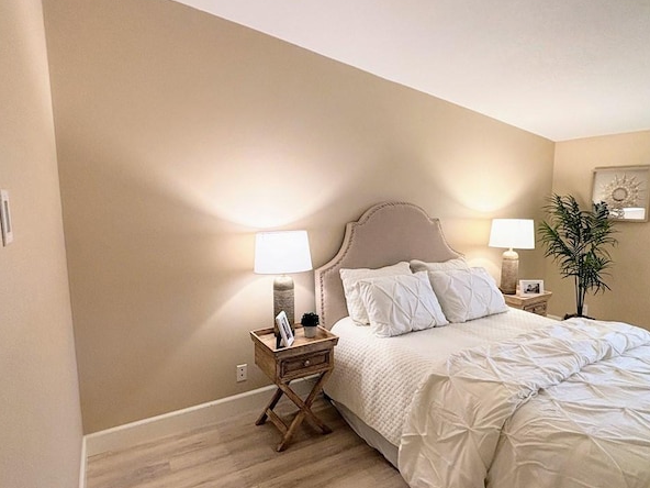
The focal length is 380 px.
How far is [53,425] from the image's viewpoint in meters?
1.24

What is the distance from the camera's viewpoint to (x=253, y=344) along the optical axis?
8.71 feet

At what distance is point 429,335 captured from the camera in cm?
245

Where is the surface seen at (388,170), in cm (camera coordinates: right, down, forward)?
(53, -61, 317)

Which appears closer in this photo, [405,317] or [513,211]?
[405,317]

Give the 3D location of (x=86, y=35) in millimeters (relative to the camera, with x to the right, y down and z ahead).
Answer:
(-1260, -1097, 1991)

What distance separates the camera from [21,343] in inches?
36.2

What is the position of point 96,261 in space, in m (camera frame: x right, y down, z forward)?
(-1.30, 0.10, 2.12)

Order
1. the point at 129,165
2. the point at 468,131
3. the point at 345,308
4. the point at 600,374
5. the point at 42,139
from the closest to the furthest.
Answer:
the point at 42,139 < the point at 600,374 < the point at 129,165 < the point at 345,308 < the point at 468,131

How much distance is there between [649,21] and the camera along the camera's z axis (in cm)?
213

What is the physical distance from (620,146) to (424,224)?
2.31 metres

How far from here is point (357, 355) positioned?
2379 mm

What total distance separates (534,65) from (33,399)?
129 inches

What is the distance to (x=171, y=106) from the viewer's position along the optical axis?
226 cm

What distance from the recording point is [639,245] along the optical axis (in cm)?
374

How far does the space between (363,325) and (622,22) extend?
235cm

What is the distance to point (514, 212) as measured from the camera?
13.8ft

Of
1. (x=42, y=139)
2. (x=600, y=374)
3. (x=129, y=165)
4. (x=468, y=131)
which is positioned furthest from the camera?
(x=468, y=131)

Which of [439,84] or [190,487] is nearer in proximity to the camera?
[190,487]

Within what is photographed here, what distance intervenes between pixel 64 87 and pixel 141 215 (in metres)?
0.75

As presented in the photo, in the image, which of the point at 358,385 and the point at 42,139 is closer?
the point at 42,139

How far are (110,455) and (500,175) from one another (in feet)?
13.4

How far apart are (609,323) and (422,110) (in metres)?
2.14
